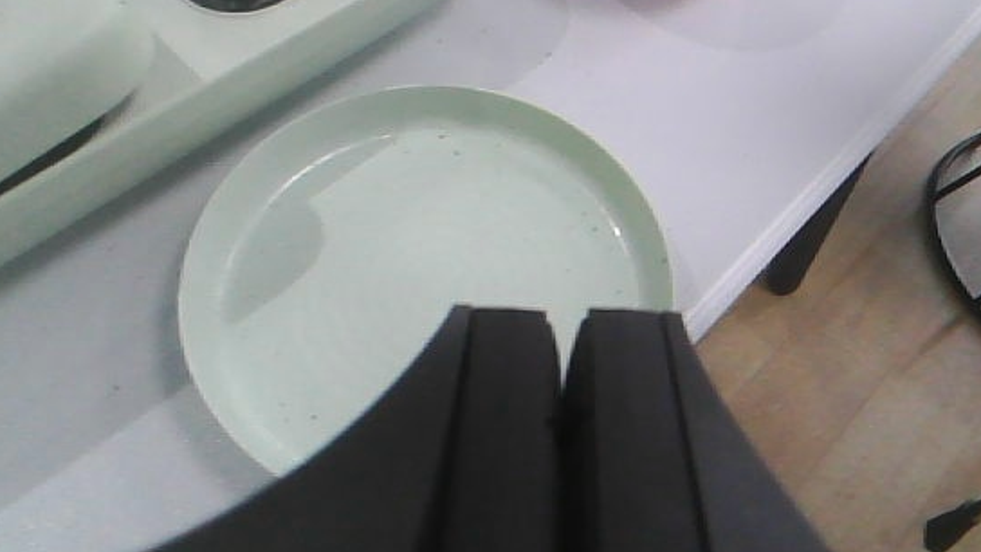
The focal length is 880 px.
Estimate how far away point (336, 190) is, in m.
0.376
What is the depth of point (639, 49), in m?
0.457
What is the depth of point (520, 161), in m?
0.397
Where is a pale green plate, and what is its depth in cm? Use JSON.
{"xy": [399, 206], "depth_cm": 37.6}
